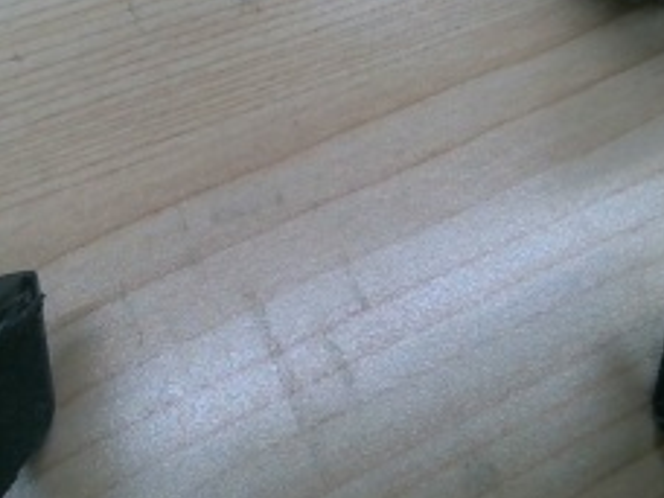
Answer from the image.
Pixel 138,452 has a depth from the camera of 9.6 cm.
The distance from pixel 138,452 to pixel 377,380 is 4.0 cm.
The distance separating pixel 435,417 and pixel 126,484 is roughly 4.9 cm.
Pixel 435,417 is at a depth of 10.1 cm.
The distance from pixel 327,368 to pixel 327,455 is 1.4 cm.
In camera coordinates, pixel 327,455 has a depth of 9.8 cm.
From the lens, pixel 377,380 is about 10.3 cm away.
